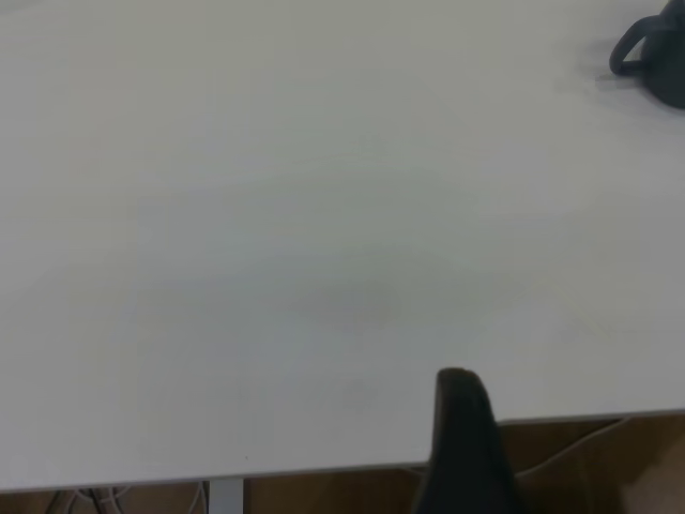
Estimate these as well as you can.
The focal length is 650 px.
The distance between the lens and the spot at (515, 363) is 47.8 centimeters.
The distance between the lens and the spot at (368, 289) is 50.4 centimeters.
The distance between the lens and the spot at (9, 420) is 46.6 centimeters.
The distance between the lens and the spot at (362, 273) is 51.0 centimeters.
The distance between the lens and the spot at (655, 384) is 47.0 centimeters.
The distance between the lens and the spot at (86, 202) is 54.0 centimeters.
